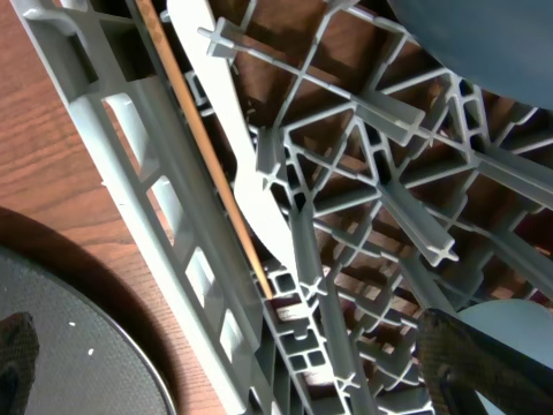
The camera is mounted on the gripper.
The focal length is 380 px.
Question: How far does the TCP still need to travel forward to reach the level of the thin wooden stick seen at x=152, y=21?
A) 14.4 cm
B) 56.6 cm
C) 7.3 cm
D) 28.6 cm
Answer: A)

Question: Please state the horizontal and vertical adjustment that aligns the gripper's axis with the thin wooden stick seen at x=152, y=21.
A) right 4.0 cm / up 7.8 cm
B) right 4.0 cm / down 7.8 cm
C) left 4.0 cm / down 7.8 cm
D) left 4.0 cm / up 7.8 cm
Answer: D)

